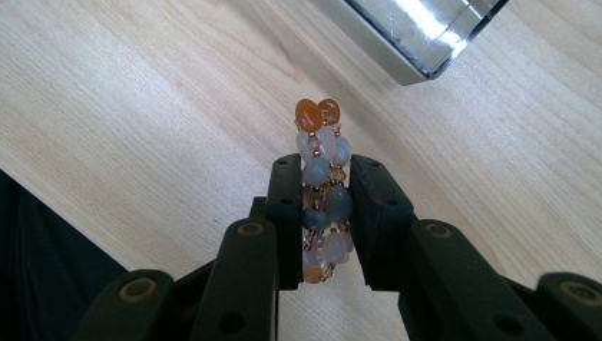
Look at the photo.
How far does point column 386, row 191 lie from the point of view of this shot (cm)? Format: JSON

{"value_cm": 8.0}

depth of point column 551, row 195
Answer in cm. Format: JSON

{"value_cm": 14.9}

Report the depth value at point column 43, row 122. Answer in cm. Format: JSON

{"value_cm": 15.2}

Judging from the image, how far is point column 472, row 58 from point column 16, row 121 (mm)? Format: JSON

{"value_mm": 219}

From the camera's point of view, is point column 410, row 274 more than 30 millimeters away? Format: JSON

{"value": true}

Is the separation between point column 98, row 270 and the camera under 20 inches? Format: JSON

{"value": true}

